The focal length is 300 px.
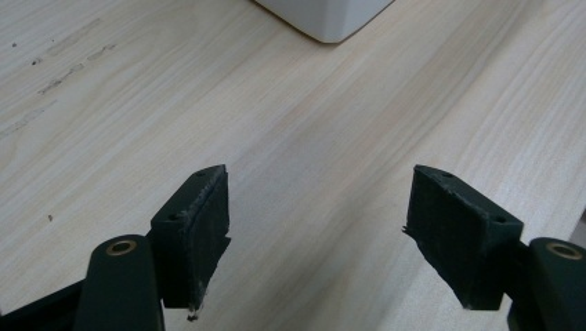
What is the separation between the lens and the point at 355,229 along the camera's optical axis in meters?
0.144

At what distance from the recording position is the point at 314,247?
5.55 inches

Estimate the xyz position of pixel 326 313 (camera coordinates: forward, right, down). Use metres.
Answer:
(0.130, 0.015, 0.064)

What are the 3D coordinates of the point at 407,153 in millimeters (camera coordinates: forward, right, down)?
(159, 60, -6)

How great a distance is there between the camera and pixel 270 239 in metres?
0.143

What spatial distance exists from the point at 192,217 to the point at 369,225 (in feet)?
0.319

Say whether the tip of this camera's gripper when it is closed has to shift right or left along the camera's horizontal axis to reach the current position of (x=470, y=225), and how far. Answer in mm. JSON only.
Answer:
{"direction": "right", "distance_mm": 34}

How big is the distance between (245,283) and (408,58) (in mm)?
158

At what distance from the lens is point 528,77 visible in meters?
0.178

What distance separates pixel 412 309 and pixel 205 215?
105mm

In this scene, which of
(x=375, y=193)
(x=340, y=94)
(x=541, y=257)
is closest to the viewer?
(x=541, y=257)

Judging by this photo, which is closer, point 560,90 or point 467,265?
point 467,265

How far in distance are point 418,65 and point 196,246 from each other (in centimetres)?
16.8

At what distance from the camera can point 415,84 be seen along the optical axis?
0.176m

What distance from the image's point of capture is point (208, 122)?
6.60 inches

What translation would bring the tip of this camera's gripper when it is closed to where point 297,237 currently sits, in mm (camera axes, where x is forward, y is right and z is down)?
(29, -7, 27)

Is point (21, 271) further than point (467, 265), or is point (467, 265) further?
point (21, 271)

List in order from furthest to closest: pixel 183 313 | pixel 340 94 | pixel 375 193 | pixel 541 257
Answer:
pixel 340 94 > pixel 375 193 > pixel 183 313 > pixel 541 257

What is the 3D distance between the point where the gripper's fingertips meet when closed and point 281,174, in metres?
0.045

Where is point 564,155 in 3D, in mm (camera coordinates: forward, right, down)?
(158, 144, -6)

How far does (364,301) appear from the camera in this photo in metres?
0.132

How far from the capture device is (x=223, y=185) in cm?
9.3

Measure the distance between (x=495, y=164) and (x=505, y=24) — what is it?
0.345 feet

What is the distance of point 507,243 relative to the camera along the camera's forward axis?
2.69 inches

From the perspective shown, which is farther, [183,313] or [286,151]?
[286,151]

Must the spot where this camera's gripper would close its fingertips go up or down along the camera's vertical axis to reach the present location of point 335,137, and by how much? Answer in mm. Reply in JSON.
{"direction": "up", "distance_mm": 23}

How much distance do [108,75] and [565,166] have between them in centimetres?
26.3
